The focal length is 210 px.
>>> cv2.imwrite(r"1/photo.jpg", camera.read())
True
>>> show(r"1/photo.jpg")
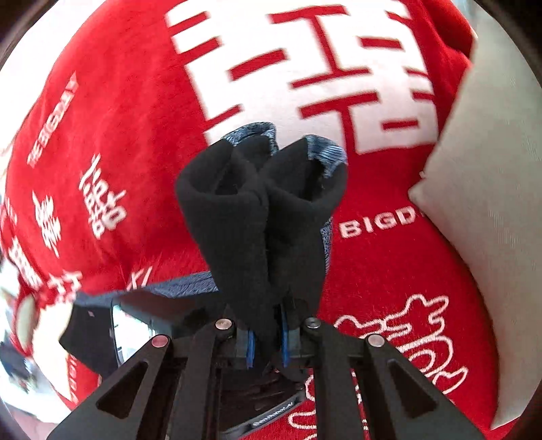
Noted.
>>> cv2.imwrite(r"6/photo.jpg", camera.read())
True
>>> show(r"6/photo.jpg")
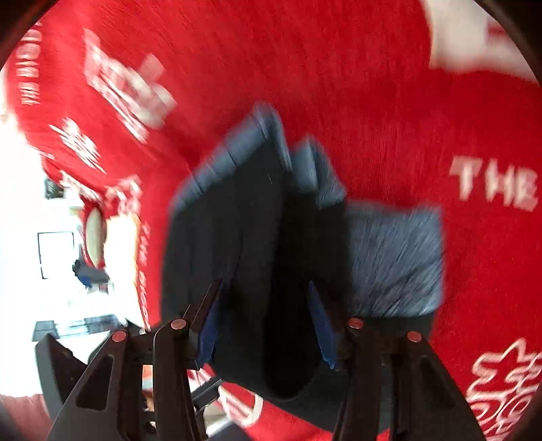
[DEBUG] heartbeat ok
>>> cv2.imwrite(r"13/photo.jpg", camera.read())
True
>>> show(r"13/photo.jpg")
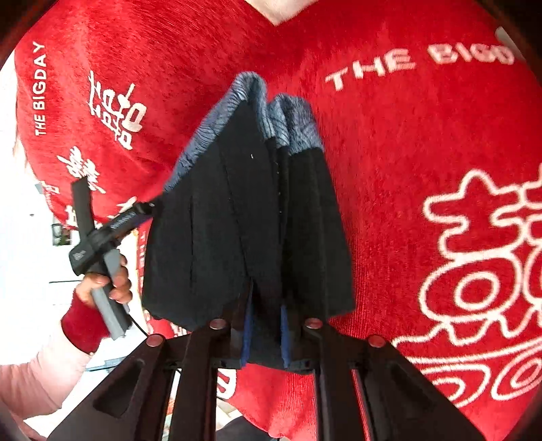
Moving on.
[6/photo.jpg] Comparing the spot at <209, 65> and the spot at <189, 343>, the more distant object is the spot at <209, 65>.
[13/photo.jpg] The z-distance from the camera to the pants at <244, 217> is 0.134 m.
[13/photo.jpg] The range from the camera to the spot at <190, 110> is 0.264 m.
